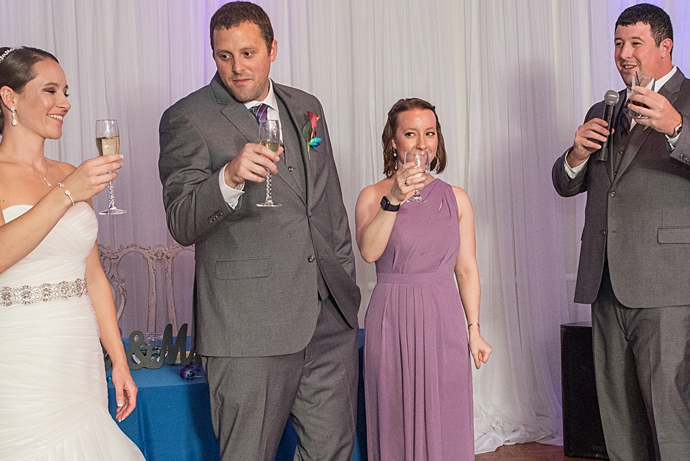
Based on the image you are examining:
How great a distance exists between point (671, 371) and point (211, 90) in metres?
1.75

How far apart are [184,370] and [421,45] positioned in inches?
104

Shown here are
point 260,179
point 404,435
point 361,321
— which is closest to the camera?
point 260,179

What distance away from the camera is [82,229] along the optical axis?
2.87 meters

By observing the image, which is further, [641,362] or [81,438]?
[641,362]

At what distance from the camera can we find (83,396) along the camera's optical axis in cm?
281

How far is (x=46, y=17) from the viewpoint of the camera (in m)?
5.49

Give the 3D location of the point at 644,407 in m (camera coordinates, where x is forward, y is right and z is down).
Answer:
(3.82, 1.07, 0.63)

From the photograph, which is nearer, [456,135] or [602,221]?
[602,221]

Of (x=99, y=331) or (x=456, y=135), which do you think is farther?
(x=456, y=135)

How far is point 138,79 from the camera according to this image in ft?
18.1

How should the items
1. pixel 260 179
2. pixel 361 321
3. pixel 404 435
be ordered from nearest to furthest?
pixel 260 179, pixel 404 435, pixel 361 321

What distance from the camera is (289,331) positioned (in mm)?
3036

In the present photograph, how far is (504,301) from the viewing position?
567cm

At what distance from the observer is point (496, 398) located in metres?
5.73

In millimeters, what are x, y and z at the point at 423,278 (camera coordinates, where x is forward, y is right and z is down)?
(3577, 256, 157)

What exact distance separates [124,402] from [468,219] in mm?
1324

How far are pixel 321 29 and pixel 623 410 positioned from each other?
8.70 ft

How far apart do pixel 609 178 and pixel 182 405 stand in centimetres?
161

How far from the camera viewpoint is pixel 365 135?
18.3 ft

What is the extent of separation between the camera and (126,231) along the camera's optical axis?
17.9 ft

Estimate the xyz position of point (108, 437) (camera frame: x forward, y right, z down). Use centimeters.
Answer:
(282, -60, 53)

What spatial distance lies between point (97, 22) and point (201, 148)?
107 inches
